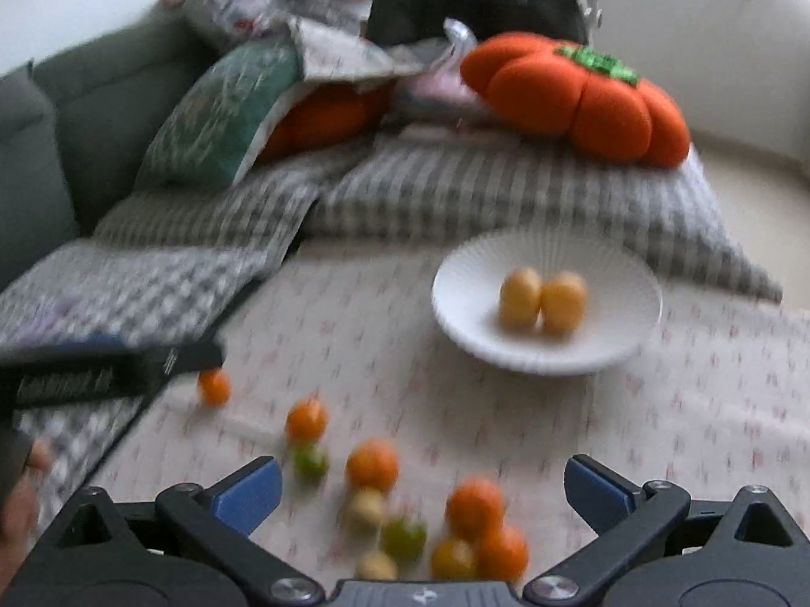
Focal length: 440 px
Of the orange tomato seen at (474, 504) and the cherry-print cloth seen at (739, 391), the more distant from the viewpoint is the cherry-print cloth.
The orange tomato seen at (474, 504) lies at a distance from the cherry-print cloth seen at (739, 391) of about 27.8 cm.
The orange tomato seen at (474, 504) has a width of 4.0 cm.
